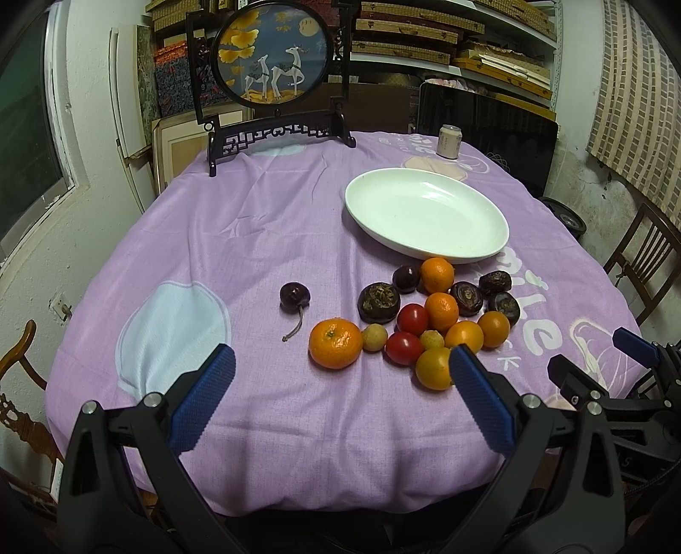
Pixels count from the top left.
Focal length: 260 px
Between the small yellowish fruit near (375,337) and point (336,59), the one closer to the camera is the small yellowish fruit near (375,337).
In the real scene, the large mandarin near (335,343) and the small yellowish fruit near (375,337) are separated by 3.9 centimetres, point to point.
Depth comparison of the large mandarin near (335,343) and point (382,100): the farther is point (382,100).
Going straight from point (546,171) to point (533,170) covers 13.0 centimetres.
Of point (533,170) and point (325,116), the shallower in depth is point (325,116).
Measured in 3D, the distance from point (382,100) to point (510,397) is 142.1 centimetres.
